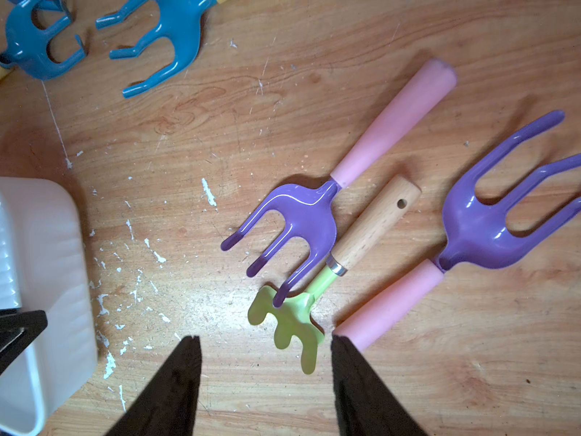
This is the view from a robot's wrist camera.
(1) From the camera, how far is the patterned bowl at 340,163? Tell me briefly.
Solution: There isn't a patterned bowl in this view.
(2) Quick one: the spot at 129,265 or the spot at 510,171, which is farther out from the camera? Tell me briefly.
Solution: That would be the spot at 129,265.
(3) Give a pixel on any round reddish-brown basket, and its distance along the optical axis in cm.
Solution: I can't see the round reddish-brown basket here.
